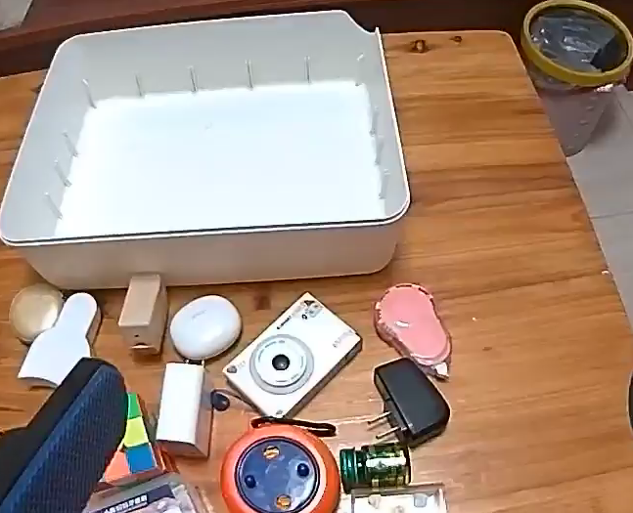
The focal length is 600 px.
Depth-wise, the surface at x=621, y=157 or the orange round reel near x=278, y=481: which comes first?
The orange round reel near x=278, y=481
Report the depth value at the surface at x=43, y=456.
8.5 cm
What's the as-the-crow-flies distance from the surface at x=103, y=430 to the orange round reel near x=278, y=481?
27.9 cm
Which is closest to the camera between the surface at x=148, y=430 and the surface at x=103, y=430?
The surface at x=103, y=430
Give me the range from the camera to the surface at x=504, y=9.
122.0 cm
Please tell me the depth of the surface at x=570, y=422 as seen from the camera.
39.8 cm
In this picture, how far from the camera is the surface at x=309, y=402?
42.1 cm
